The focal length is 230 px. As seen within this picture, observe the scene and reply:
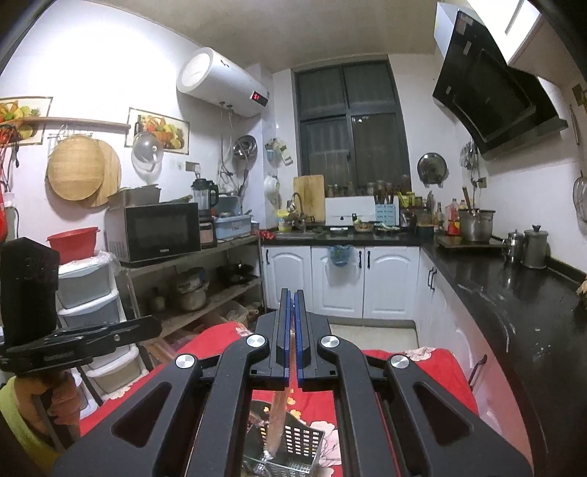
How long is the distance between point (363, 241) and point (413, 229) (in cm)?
57.6

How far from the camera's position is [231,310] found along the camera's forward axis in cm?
156.4

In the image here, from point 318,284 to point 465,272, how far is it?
1211 millimetres

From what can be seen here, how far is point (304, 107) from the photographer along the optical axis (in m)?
2.272

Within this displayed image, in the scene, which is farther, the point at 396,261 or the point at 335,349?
the point at 396,261

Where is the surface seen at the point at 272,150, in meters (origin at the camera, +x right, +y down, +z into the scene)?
(-0.193, -0.917, 2.168)

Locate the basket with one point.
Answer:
(293, 443)

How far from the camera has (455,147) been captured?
1.572 meters

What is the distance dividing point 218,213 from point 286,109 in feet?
4.803

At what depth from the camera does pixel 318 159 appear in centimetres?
233.0

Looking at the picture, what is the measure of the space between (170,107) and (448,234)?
2.340m

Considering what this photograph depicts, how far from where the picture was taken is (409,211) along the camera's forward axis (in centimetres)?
181.3

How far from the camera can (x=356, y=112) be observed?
6.721ft

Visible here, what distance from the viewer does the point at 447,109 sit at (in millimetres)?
1526

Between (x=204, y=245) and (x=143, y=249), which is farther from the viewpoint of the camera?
(x=204, y=245)

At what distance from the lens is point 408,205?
1.812m

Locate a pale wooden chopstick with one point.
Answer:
(279, 407)

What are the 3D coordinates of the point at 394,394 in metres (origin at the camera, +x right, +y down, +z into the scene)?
(0.033, 0.049, 0.054)

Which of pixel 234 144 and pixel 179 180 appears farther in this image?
pixel 234 144
